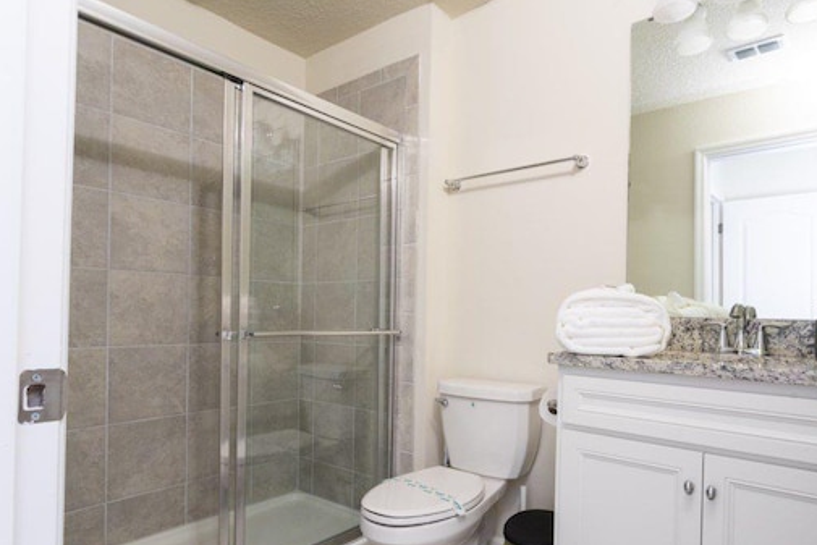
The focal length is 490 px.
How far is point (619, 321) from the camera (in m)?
1.350
